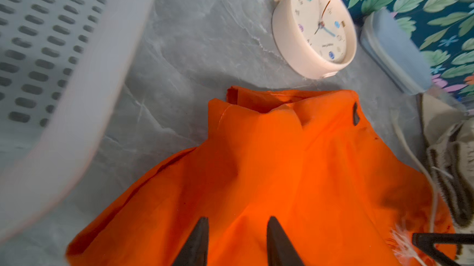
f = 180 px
> A person stands in front of the camera, facing it. Which of their hands, right or left, is farther from the round clock?
right
> If the gripper was sweeping rightward in the camera view to line up with the round clock and stopped now, which describes its error, stopped short or overshot?
stopped short
> Would panning the wrist camera slightly left bring the white basket at column 67, row 8 nearer the image centre?
yes
